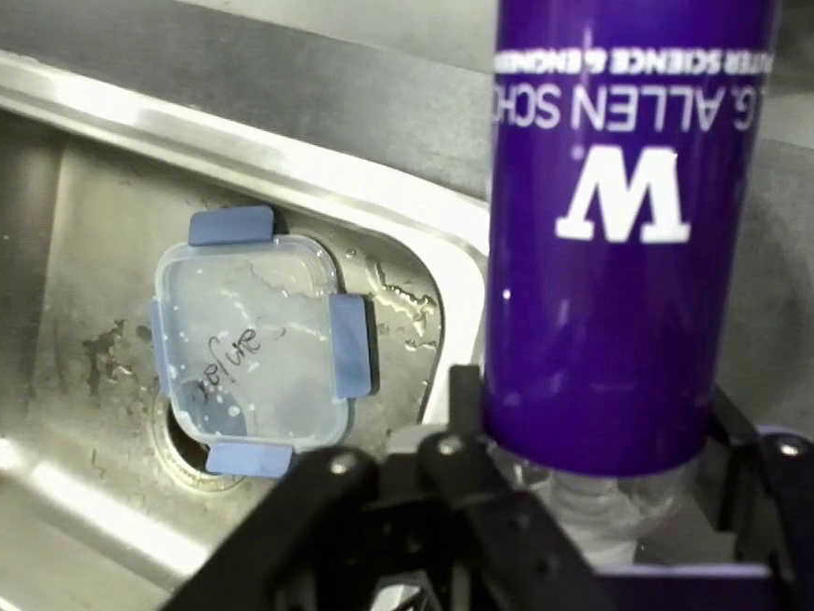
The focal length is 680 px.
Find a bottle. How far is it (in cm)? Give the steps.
Position in the image: (618, 298)
Edge pixels: (487, 275), (729, 284)
Apparent span = sqrt((729 - 487)^2 + (284 - 275)^2) = 242 px
True span ≈ 4.6 cm
Depth = focal length * true span / apparent span = 680 * 4.6 / 242 = 12.9 cm
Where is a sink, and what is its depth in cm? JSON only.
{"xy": [279, 158], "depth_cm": 37.1}
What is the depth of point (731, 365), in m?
0.31
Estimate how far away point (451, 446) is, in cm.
12.3
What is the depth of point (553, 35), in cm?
11.2
